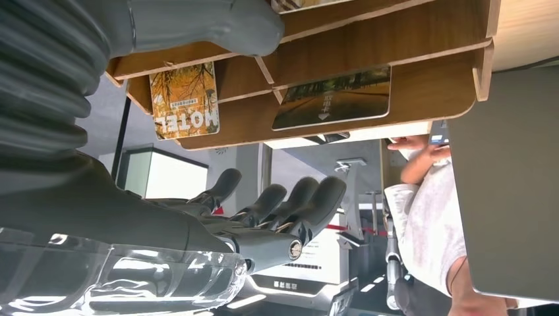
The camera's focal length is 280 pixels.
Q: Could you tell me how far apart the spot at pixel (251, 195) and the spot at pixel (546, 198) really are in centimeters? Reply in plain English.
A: The spot at pixel (251, 195) and the spot at pixel (546, 198) sit about 125.4 centimetres from each other.
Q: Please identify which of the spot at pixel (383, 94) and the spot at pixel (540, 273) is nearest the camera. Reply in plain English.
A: Of the spot at pixel (383, 94) and the spot at pixel (540, 273), the lower depth value goes to the spot at pixel (383, 94).
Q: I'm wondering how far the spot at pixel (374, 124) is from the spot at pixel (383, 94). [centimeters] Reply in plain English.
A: The distance of the spot at pixel (383, 94) from the spot at pixel (374, 124) is about 3.6 centimetres.
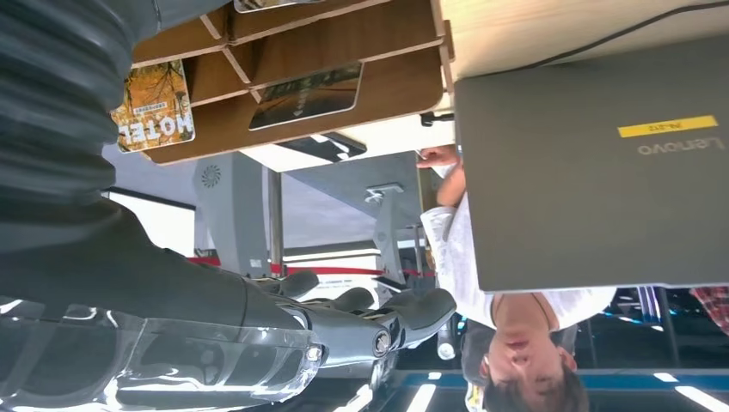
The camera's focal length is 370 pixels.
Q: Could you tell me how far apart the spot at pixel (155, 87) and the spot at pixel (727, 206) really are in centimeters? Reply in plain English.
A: The spot at pixel (155, 87) and the spot at pixel (727, 206) sit about 42.5 centimetres from each other.
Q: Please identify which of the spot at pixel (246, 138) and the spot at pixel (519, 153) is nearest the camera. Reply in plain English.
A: Of the spot at pixel (246, 138) and the spot at pixel (519, 153), the lower depth value goes to the spot at pixel (246, 138).
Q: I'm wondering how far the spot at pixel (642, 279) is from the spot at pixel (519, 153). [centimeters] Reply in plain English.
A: The distance of the spot at pixel (519, 153) from the spot at pixel (642, 279) is about 14.9 centimetres.
